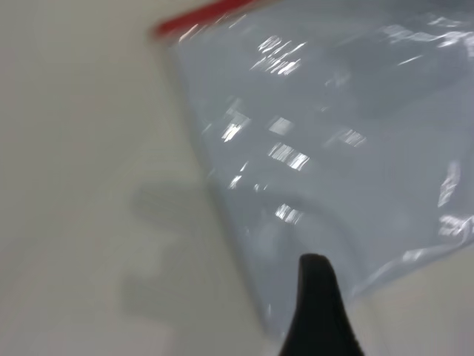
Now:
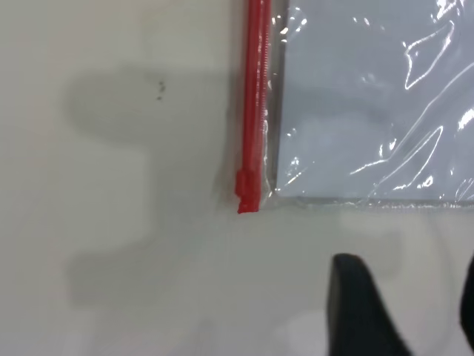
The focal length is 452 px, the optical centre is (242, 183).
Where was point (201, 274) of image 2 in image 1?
[259, 281]
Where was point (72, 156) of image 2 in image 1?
[215, 184]
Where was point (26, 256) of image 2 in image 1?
[168, 230]
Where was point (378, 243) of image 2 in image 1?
[375, 306]
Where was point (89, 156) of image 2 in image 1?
[223, 187]
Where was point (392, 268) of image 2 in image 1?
[381, 327]
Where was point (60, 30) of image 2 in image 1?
[235, 119]
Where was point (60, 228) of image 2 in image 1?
[192, 221]
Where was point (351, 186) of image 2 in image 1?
[368, 261]
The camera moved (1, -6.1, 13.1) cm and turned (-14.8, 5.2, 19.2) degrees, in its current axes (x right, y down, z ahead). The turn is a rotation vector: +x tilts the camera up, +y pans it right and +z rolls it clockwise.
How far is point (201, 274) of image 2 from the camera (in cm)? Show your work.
Match in image 1: (259, 281)
Lens distortion: small
Without the rotation = (259, 281) rotated by (14.8, -5.2, -19.2) degrees = (230, 161)
Disparity in y = 161 − 274 = -113 px
Pixels from centre = 161 − 183 = -22 px
Depth = (focal length × move down − pixels from centre × move ahead) / disparity = (452 × (-6.1) − (-22) × 13.1) / (-113) = (-2757.2 − (-288.2)) / (-113) = -2469 / (-113) = 21.8 cm
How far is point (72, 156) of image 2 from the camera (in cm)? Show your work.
Match in image 1: (215, 184)
Lens distortion: small
Without the rotation = (215, 184) rotated by (14.8, -5.2, -19.2) degrees = (154, 83)
Disparity in x = 154 − 72 = 82 px
Pixels from centre = 154 − 242 = -88 px
Depth = (focal length × move right − pixels from centre × move ahead) / disparity = (452 × 1 − (-88) × 13.1) / 82 = (452 − (-1152.8)) / 82 = 1604.8 / 82 = 19.6 cm
